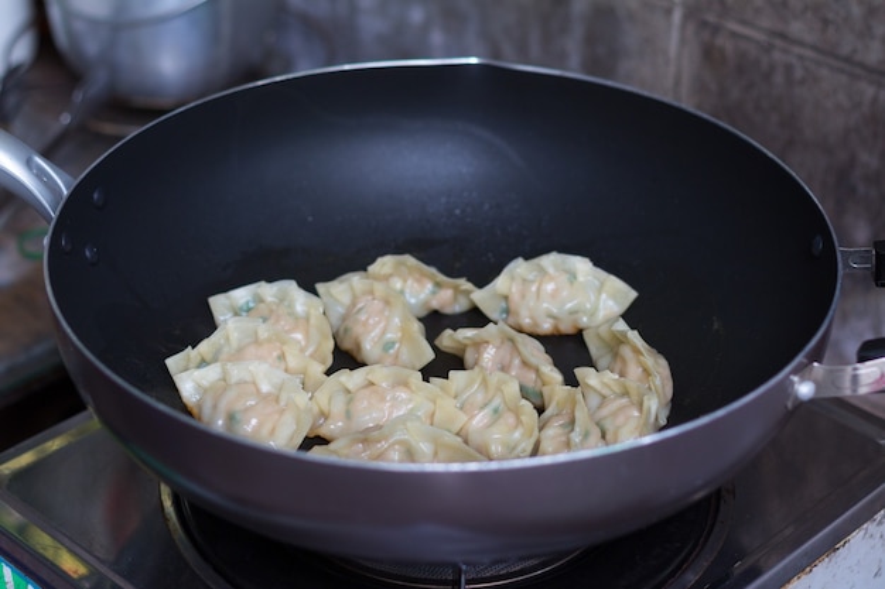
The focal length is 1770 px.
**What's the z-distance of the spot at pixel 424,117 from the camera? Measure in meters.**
0.907 meters.

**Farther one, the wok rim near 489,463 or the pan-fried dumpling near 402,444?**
The pan-fried dumpling.

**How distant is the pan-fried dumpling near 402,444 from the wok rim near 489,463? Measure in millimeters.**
139 millimeters.

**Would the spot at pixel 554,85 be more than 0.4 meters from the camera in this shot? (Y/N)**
Y.

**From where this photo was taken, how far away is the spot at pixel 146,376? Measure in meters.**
0.799 meters.

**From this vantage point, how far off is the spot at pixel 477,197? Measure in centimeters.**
90.5 centimeters.

